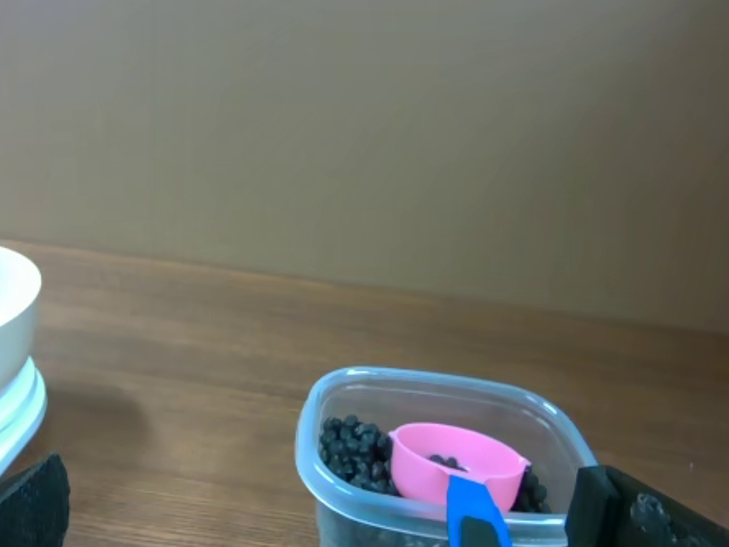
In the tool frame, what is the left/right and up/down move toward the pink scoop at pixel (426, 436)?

Right: 59 mm and down: 143 mm

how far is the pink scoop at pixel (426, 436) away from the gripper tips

Approximately 244 mm

